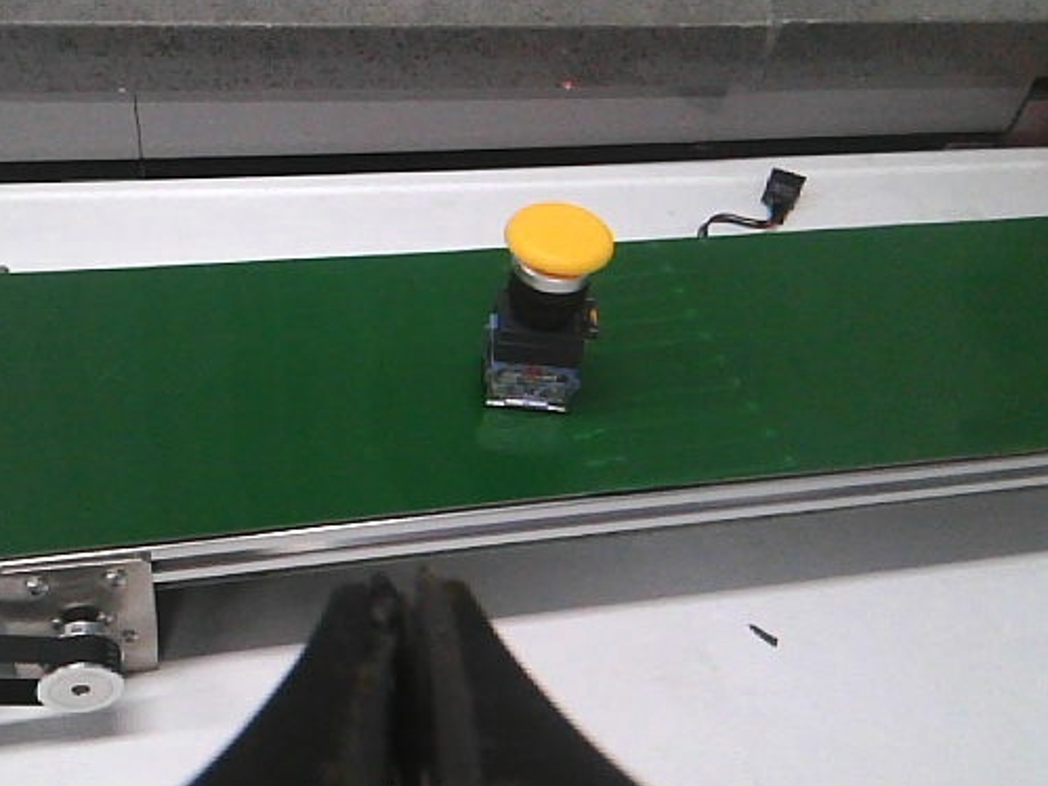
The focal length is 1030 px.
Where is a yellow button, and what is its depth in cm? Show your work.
Pixel: (557, 238)
Edge pixels: (507, 239), (612, 239)
Apparent span = 612 - 507 = 105 px
True span ≈ 3.7 cm
Distance = focal length · true span / apparent span = 1030 · 3.7 / 105 = 36.3 cm
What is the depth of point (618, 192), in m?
0.640
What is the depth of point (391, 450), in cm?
37.9
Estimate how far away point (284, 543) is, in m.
0.352
